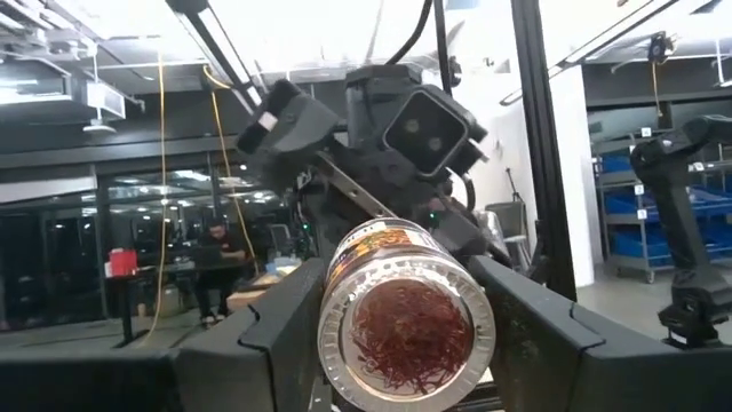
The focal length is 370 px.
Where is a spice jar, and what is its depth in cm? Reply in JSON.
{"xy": [407, 326], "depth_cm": 8.3}
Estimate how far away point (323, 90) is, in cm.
439.2
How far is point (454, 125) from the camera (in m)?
0.23
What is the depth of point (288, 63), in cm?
394.0
